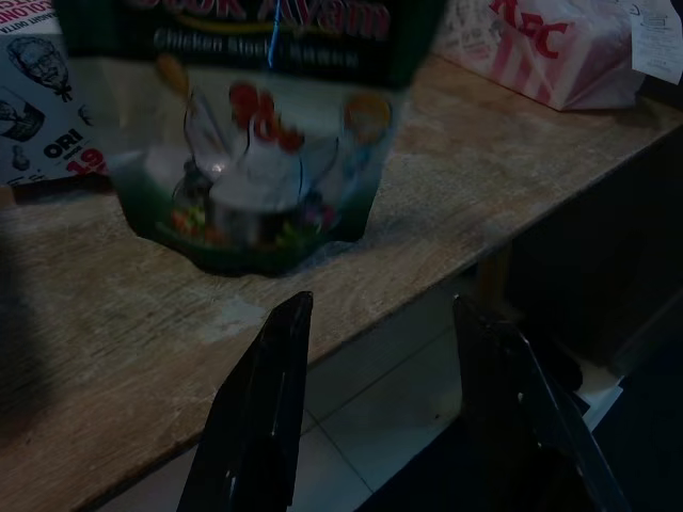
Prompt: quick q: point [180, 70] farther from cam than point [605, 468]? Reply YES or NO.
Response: YES

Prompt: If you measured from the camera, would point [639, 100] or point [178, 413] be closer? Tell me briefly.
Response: Point [178, 413].

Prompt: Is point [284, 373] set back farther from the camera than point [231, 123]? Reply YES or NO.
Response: NO

